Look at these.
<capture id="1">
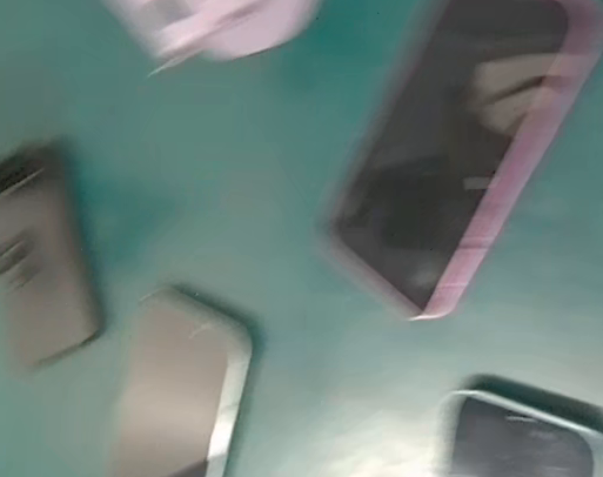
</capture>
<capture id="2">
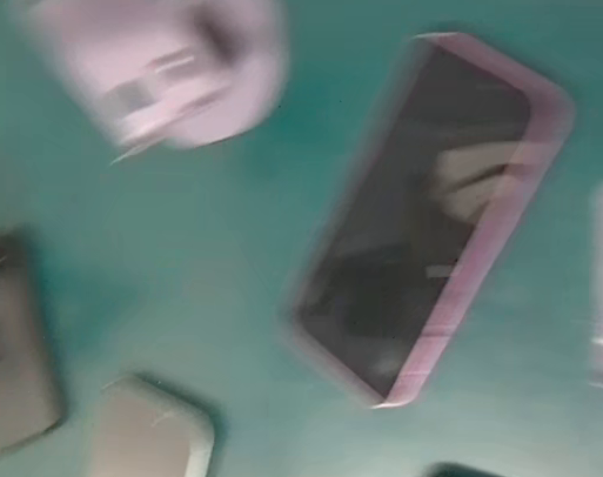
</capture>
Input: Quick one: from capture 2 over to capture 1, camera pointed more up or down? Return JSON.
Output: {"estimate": "down"}
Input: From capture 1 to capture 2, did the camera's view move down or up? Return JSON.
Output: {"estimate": "up"}
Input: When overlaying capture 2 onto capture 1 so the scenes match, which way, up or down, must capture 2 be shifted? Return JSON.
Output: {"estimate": "up"}
